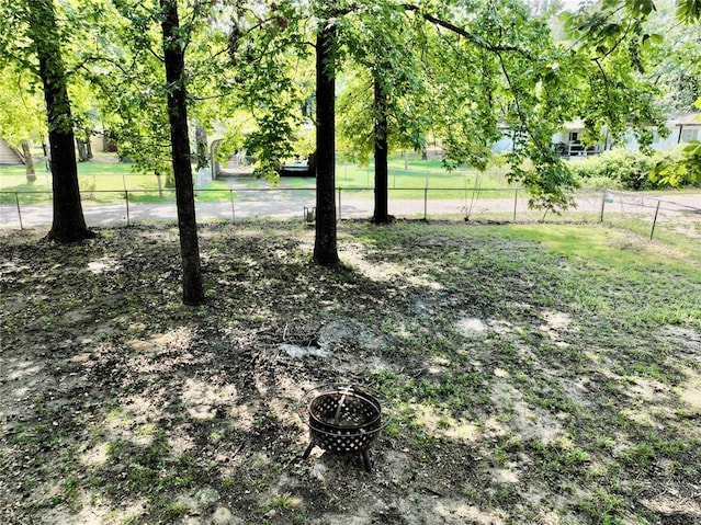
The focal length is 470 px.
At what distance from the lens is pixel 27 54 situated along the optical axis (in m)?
7.70

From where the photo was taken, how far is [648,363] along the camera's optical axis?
648cm

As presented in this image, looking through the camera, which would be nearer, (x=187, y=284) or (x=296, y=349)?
(x=296, y=349)

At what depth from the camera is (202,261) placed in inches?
411

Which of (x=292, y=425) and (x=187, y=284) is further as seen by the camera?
(x=187, y=284)

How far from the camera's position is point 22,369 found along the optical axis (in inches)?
229

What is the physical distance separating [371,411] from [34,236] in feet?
38.3

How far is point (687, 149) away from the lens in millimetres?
2927

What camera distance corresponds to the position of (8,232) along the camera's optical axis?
12.8m

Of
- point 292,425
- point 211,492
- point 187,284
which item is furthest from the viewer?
point 187,284

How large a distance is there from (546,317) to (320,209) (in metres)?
4.88

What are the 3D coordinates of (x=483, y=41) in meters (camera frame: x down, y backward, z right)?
(-3.61, -7.67, 2.16)

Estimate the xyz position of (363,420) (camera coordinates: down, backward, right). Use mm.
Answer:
(1550, -4617, 129)

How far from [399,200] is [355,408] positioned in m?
16.7

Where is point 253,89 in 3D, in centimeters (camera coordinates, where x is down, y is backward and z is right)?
(-265, -719, -147)

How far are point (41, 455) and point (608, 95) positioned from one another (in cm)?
821

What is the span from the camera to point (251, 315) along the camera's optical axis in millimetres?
7709

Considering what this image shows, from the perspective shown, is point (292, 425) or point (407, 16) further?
point (407, 16)

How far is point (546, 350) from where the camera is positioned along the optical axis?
6821 millimetres

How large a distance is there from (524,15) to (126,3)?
21.0 ft

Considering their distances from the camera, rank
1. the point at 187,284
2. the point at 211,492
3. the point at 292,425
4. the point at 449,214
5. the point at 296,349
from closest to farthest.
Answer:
the point at 211,492
the point at 292,425
the point at 296,349
the point at 187,284
the point at 449,214

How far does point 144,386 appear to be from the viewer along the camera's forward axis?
18.2 ft

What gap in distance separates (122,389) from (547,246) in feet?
36.6
